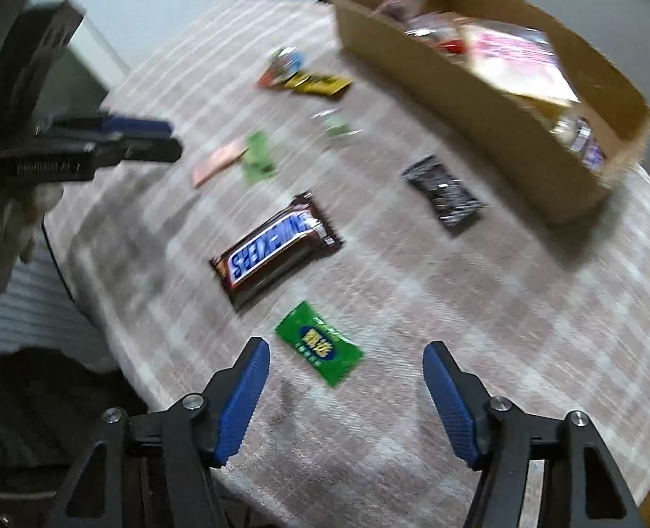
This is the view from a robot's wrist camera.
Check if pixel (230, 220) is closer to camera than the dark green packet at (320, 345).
no
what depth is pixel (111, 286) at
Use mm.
approx. 198 mm
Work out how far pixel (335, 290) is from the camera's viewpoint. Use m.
approx. 0.165 m
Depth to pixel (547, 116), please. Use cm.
approx. 14.2 cm
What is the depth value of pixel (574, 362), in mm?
approx. 125 mm
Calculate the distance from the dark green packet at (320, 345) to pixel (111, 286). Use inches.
approx. 7.3 in
